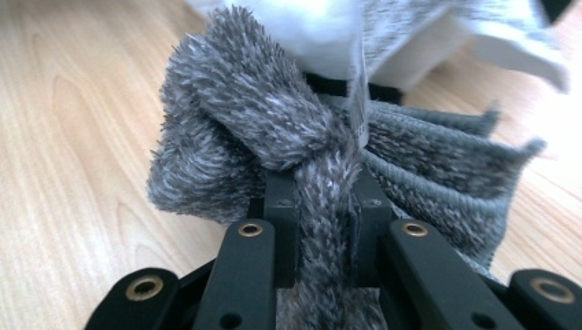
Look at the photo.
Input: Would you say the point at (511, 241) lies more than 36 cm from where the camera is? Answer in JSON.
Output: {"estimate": false}
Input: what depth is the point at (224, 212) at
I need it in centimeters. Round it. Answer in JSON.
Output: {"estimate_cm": 12}
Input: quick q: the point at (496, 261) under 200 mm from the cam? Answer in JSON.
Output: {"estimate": true}
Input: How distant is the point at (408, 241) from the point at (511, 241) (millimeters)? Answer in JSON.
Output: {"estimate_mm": 130}
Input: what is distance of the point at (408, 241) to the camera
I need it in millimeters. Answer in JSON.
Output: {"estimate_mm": 67}
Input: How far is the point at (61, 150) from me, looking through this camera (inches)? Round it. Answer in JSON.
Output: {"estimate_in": 8}
